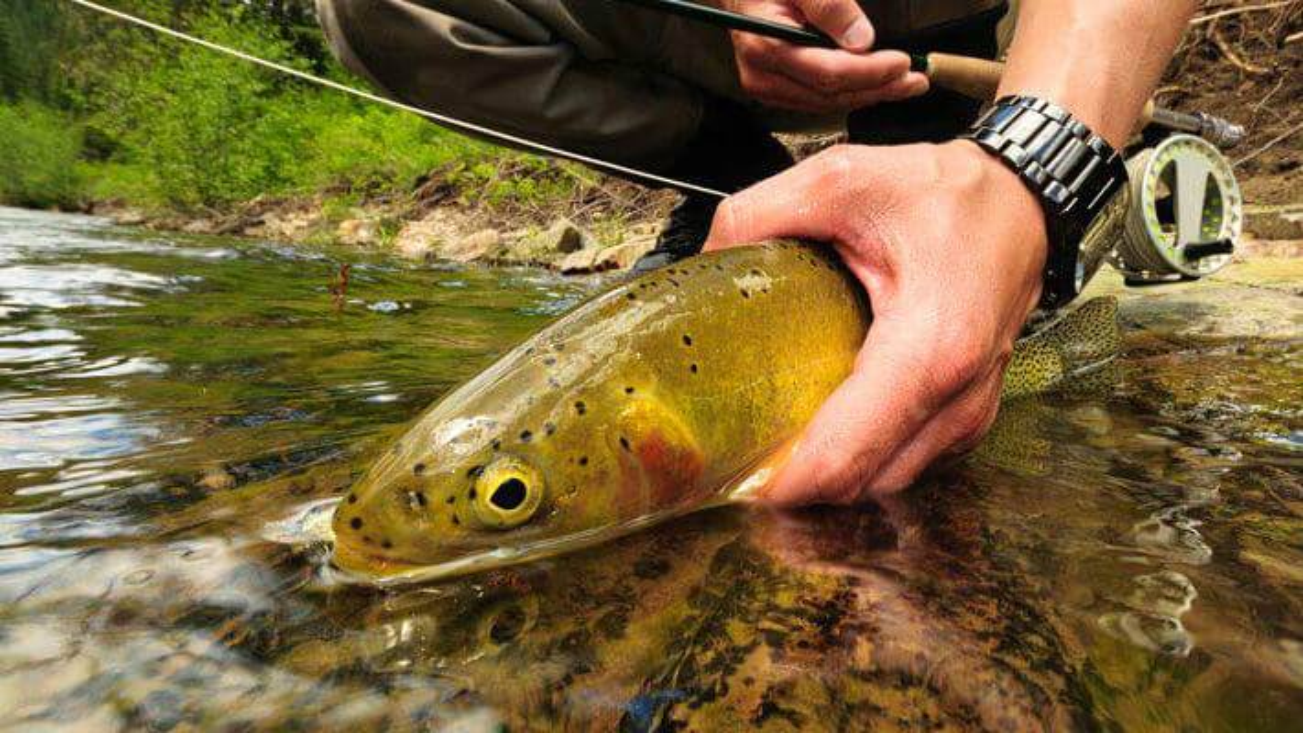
the brown trout at pixel (x=636, y=413) depth (from camera): 272 millimeters
distance between the reel spool at pixel (x=1179, y=213) and the brown trout at pixel (x=636, y=413): 373 millimeters
closer one (the reel spool at pixel (x=1179, y=213), the wristwatch at pixel (x=1060, y=185)): the wristwatch
the wristwatch at pixel (x=1060, y=185) → the surface at (x=840, y=459) length: 111 millimeters
range to the surface at (x=547, y=13): 554 millimeters
depth reading for the surface at (x=840, y=459): 263 millimeters
distance from camera to the surface at (x=493, y=383): 267 millimeters
the surface at (x=851, y=416) range from camera: 261 millimeters
